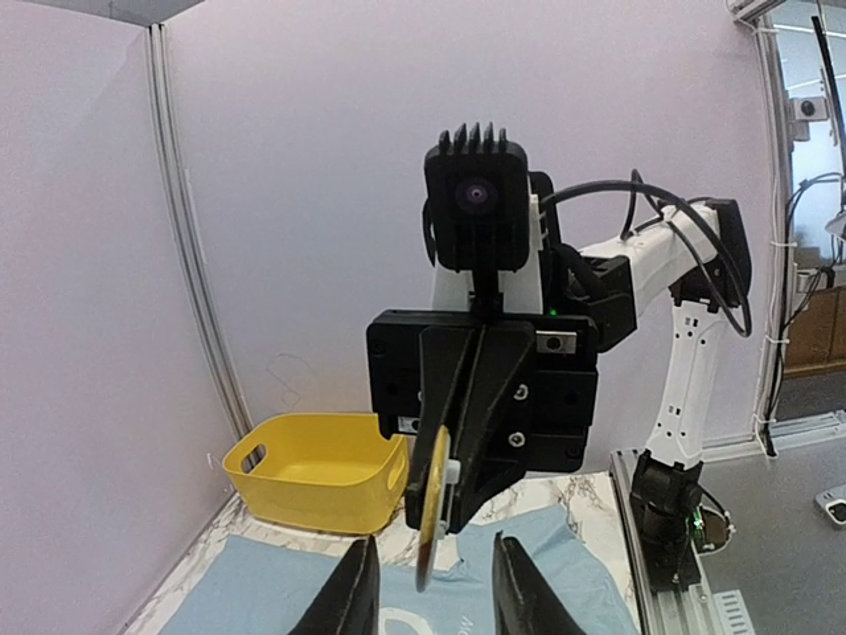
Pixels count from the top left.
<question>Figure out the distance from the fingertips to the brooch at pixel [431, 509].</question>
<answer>18 mm.</answer>
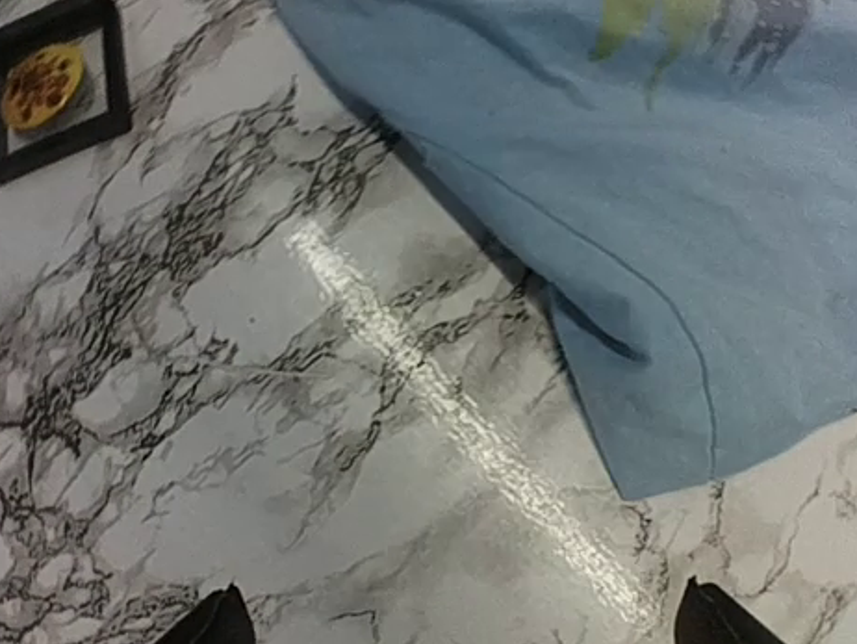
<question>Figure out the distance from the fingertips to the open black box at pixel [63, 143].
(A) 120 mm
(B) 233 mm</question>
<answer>(B)</answer>
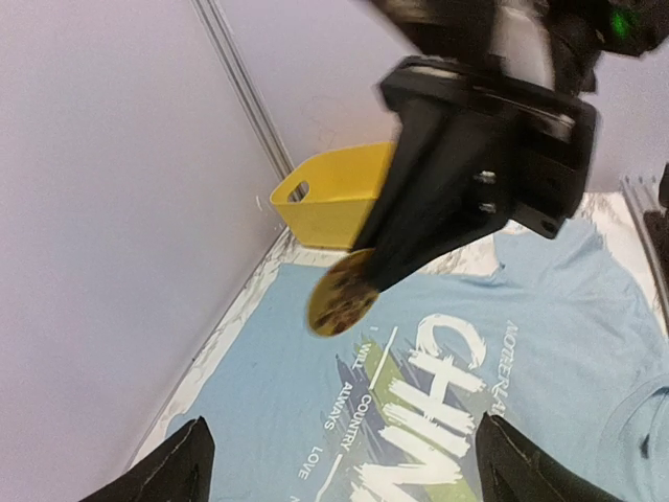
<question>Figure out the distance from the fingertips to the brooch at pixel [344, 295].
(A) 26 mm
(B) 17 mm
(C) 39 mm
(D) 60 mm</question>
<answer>(D)</answer>
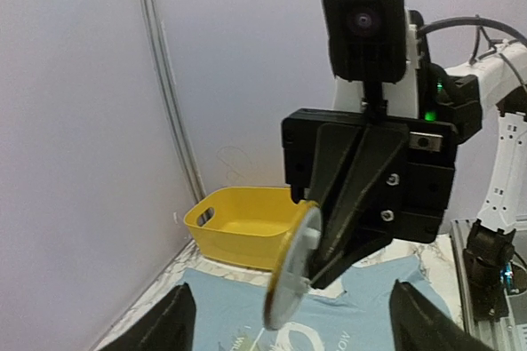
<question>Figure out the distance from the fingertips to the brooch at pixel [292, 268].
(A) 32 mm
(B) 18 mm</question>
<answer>(B)</answer>
